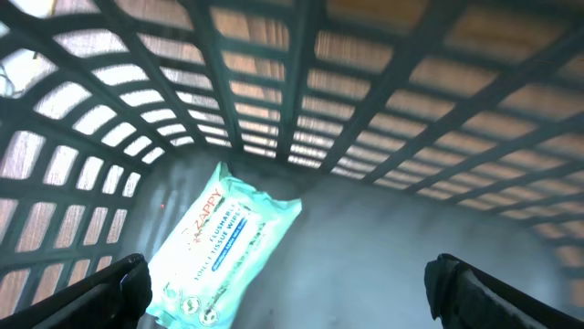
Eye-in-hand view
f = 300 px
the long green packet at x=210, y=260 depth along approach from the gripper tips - 9 centimeters
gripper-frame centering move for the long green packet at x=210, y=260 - 6 centimeters to the left, then 8 centimeters down
